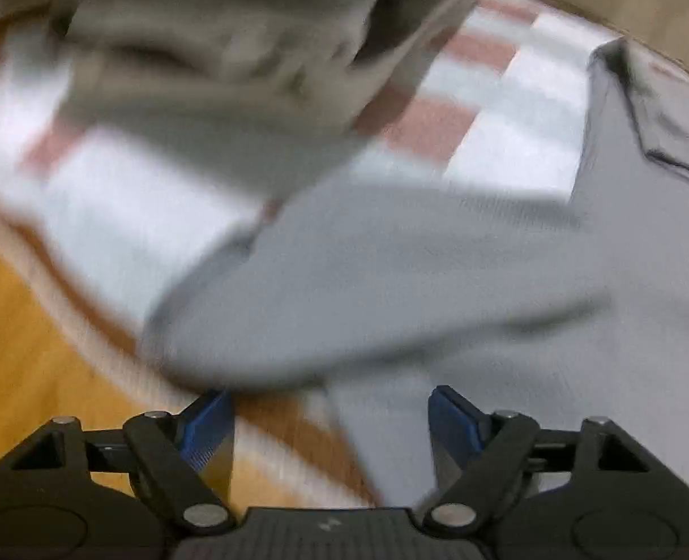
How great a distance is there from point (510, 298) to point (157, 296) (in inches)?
6.99

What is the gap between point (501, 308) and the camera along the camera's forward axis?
0.625 ft

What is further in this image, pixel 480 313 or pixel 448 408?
pixel 480 313

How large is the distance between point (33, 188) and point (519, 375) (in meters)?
0.339

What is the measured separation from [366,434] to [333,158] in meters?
0.165

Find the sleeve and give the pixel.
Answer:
(322, 296)

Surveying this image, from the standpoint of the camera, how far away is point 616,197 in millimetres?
246

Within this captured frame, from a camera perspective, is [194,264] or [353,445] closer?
[353,445]

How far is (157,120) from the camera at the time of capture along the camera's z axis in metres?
0.263

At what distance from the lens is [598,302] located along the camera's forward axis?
19.9 cm

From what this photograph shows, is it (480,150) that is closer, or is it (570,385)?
(570,385)

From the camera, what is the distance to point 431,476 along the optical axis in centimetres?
15.4

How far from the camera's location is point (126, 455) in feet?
0.279

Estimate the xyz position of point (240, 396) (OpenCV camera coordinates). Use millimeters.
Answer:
(-44, 50, 173)

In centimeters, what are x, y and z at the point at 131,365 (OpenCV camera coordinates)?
(-10.5, 4.1, 18.5)

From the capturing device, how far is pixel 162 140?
0.842 feet

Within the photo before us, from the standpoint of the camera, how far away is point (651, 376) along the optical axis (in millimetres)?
180

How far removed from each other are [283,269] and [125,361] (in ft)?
0.303
